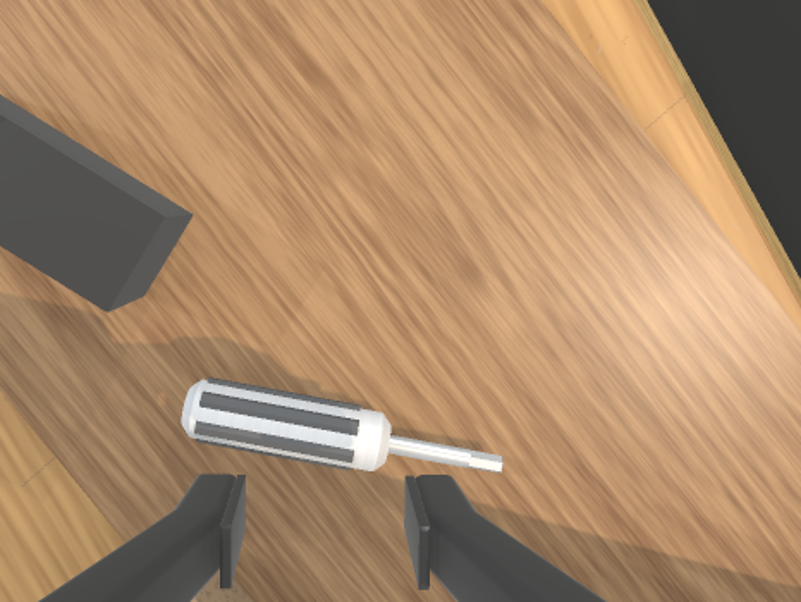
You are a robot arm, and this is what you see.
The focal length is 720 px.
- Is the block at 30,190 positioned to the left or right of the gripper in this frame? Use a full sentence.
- From the hand's current position, the block at 30,190 is to the left.
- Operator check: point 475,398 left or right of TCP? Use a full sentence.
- Relative to my fingers, point 475,398 is on my right.
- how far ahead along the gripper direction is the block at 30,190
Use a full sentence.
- Ignoring sideways offset, the block at 30,190 is ahead of the fingertips along the approach axis by 1.2 inches.
